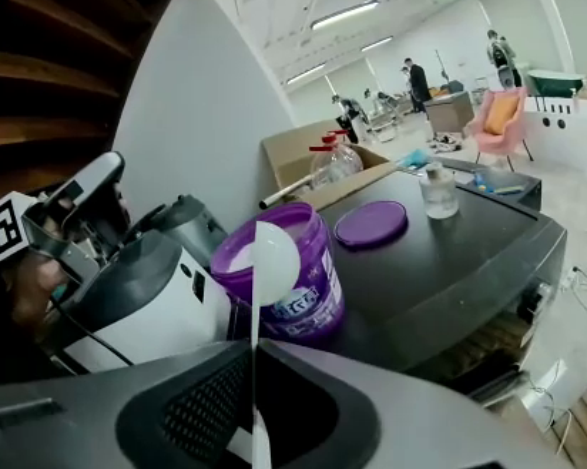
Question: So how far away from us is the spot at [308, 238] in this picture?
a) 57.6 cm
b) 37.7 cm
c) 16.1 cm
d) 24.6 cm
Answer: d) 24.6 cm

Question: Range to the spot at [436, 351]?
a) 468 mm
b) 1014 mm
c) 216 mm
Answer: c) 216 mm

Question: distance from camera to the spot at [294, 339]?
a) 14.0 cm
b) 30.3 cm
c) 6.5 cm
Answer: b) 30.3 cm

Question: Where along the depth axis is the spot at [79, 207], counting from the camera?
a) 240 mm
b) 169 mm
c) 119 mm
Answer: b) 169 mm

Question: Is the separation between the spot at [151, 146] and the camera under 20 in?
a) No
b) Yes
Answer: a) No

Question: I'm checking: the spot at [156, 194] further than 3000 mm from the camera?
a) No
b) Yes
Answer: a) No

